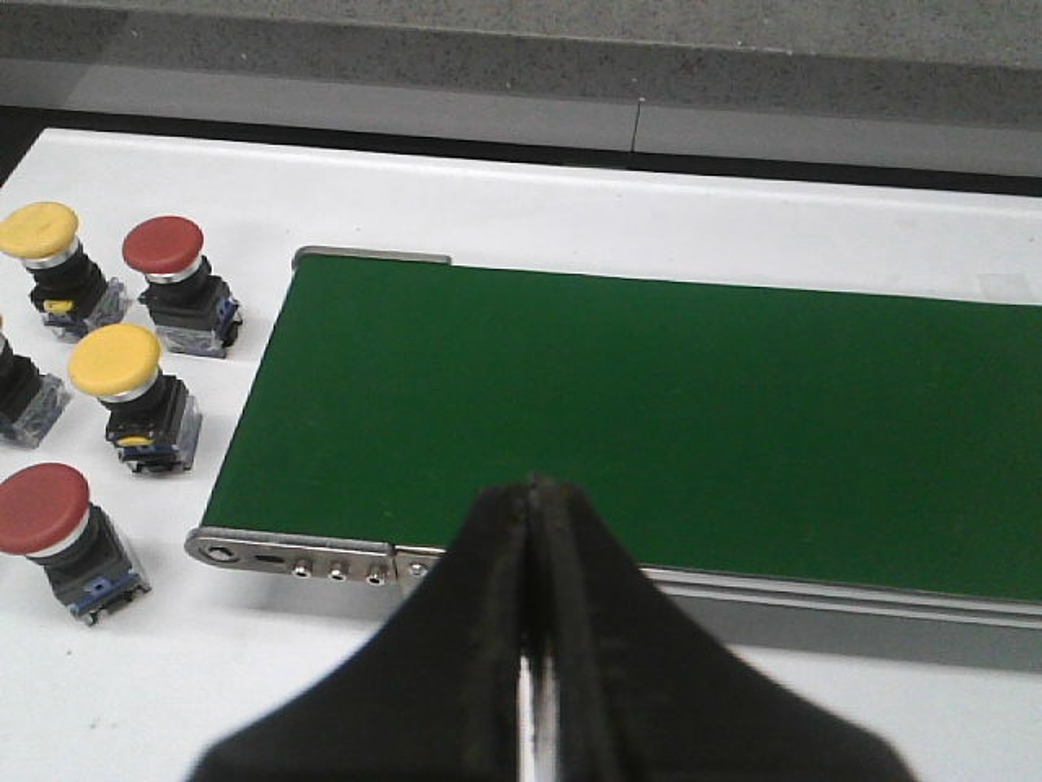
**Can the hand, opened 0.86 inches, get around the yellow button at 114,359? Return a boolean.**
false

**I want to know how far the green conveyor belt at 837,439 is from the camera. Report lengths in inches. Tell me briefly.**
I'd say 13.3 inches.

